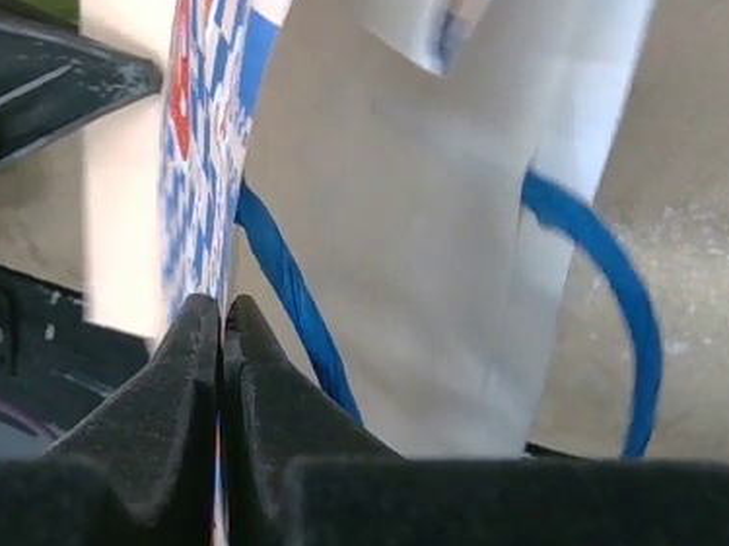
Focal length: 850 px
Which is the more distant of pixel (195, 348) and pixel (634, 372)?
pixel (634, 372)
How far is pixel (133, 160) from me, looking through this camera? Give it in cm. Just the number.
34.9
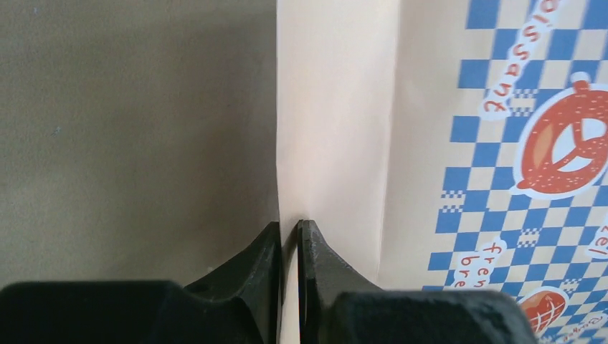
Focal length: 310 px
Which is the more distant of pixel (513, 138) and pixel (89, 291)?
pixel (513, 138)
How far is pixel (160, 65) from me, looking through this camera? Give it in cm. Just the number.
20.3
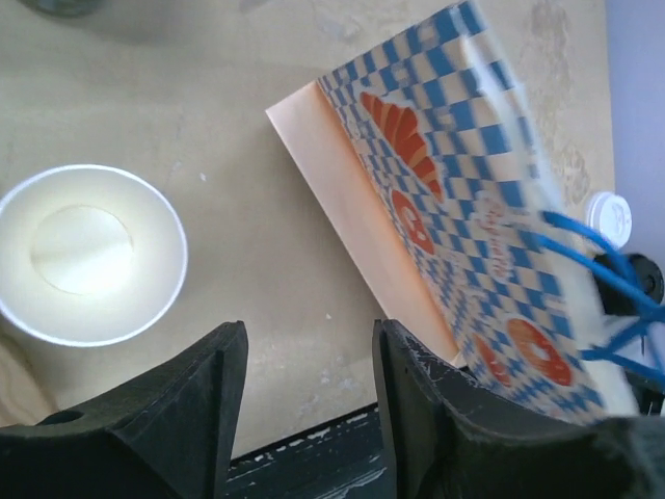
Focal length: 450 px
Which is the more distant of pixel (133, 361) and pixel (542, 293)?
pixel (133, 361)
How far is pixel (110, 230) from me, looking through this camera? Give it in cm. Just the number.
30.9
